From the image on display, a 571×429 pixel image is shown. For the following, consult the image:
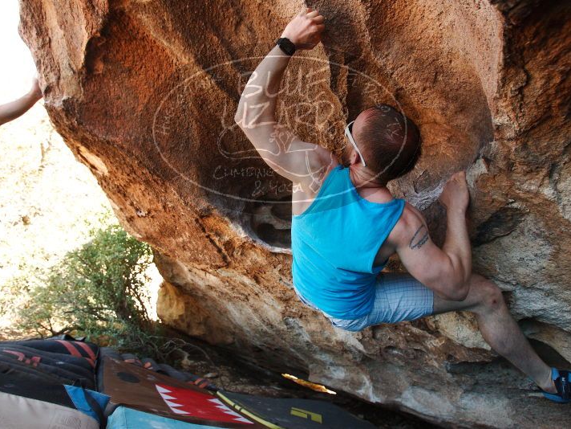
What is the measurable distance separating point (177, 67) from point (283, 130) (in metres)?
0.67

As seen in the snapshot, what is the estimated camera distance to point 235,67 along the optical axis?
7.31 ft

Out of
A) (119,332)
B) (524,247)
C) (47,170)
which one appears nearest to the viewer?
(524,247)

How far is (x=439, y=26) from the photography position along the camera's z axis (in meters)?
1.79

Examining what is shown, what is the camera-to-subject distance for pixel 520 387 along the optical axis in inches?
102

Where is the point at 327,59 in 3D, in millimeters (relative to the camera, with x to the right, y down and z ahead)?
(169, -623, 2016)

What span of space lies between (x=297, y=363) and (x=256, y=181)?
1.63 metres

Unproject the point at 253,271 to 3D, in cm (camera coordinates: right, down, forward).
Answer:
(-18, 32, 282)

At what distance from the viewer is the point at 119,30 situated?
6.96 ft

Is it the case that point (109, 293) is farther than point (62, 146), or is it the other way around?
point (62, 146)

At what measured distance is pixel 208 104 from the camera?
2.34 meters

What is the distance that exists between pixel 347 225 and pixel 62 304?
3.28m

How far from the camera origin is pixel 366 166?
1.77 m

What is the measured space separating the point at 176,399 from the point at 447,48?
2203mm

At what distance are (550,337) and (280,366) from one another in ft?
7.13

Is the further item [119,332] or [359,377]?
[119,332]

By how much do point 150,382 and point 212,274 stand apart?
2.40 ft

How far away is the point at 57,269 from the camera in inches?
173

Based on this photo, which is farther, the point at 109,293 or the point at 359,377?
the point at 109,293

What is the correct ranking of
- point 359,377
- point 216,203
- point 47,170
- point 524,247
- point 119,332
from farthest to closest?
point 47,170 > point 119,332 > point 359,377 > point 216,203 > point 524,247

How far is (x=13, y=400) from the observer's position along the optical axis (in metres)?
2.19

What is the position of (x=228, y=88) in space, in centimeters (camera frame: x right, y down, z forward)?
(-26, -57, 230)

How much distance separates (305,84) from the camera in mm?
2190
